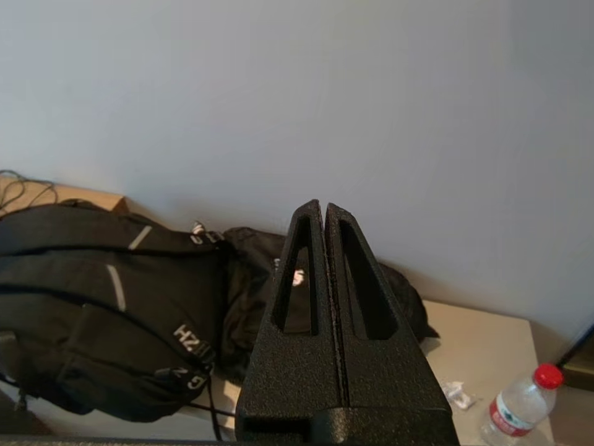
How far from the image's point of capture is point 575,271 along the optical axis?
0.754m

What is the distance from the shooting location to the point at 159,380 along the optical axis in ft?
2.003

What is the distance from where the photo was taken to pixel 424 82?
23.15 inches

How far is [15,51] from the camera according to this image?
731 mm

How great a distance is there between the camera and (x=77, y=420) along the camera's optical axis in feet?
3.142

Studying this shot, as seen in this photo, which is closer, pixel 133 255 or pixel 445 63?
pixel 445 63

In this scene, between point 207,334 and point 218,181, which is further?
point 218,181

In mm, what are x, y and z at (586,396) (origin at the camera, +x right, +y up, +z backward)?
(721, -432, -996)

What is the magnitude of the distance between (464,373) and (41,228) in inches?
32.30

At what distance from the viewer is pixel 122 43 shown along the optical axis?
2.182 ft

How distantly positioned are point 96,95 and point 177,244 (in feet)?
1.059

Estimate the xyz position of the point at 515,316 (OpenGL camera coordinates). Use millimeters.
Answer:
(472, -203, -869)

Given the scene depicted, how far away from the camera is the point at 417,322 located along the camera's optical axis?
748 millimetres

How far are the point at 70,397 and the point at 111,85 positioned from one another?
0.551m

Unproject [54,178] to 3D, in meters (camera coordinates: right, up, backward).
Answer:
(-0.585, 0.108, -0.952)

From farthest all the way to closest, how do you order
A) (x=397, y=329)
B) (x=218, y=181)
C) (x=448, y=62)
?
(x=218, y=181) → (x=448, y=62) → (x=397, y=329)

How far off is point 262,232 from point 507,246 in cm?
48.3

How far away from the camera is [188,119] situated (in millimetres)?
738

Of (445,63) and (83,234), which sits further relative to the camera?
(83,234)

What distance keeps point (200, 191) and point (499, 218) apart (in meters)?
0.588

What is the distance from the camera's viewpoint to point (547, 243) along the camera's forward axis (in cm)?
72.6

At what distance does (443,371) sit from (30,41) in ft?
3.217

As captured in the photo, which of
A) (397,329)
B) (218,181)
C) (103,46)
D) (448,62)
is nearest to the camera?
(397,329)
